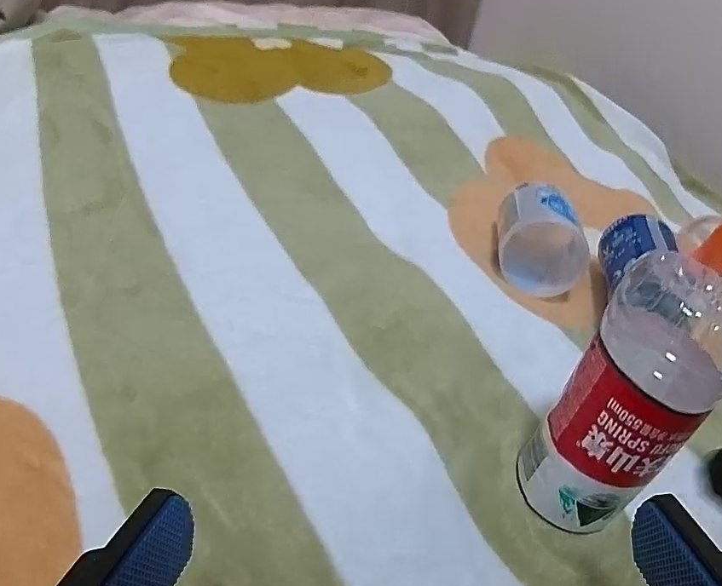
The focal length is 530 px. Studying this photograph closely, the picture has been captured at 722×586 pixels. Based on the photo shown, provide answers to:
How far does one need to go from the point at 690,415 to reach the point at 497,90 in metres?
0.52

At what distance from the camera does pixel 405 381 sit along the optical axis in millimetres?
266

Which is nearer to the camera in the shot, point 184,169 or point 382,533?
point 382,533

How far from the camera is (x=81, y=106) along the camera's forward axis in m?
0.39

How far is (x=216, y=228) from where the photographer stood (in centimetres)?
32.3

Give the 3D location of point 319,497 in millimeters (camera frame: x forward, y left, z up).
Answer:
(206, 18, -84)

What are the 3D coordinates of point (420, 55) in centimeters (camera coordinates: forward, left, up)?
(61.9, -6.9, 30.5)

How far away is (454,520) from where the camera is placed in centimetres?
21.0

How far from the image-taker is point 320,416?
0.785 feet

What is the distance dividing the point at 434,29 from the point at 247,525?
3.352 feet

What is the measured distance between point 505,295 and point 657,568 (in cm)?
26.0

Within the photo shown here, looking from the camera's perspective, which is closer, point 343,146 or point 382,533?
point 382,533

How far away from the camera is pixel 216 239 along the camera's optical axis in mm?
317

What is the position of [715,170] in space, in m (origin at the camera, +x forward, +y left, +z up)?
(0.640, -0.517, 0.203)

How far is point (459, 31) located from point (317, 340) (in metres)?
0.99

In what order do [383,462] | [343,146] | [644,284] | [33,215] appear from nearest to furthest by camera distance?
[644,284], [383,462], [33,215], [343,146]

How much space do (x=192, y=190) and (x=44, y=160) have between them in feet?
0.41

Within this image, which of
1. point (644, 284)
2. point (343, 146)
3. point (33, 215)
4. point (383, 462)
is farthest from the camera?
point (343, 146)

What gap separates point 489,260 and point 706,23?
1.995 ft

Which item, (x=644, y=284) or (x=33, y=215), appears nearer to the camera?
(x=644, y=284)

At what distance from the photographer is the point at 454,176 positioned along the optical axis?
44.1 centimetres

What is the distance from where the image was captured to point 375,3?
1.04 meters

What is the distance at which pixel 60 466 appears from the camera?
191 mm
